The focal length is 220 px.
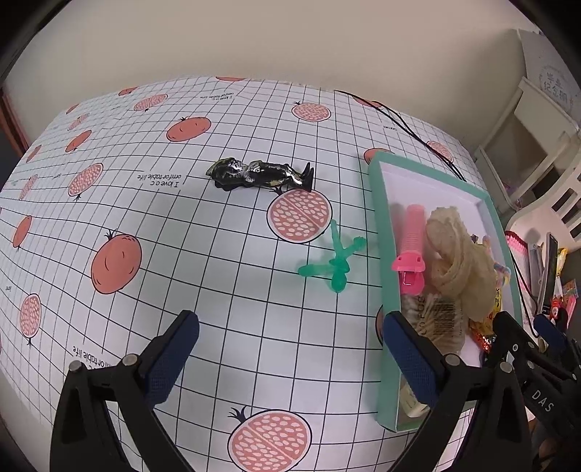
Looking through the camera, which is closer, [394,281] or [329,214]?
[394,281]

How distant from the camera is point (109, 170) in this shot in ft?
0.719

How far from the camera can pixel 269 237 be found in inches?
7.88

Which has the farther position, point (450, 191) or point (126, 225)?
point (450, 191)

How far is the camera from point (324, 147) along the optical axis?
268 millimetres

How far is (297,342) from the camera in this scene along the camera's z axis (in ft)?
0.535

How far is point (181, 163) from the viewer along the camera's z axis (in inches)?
9.11

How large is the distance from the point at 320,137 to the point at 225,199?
16.2cm

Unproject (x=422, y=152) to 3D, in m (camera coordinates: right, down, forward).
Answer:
(0.226, -0.166, 0.305)

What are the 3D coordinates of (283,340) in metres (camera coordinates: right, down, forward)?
(-0.005, 0.070, 0.162)

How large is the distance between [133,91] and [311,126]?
1.494ft

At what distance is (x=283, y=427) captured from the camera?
13.1cm

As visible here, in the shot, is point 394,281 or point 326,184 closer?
point 394,281

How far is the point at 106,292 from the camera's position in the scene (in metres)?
0.156

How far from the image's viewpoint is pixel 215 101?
1.003ft

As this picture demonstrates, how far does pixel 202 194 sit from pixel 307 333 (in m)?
0.168

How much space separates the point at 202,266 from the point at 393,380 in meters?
0.181

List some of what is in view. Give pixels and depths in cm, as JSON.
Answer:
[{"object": "pink roller", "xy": [410, 256], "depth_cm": 16.2}, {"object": "tablecloth", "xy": [203, 276], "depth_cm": 17.7}, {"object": "green plastic clip", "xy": [333, 260], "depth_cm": 18.5}]
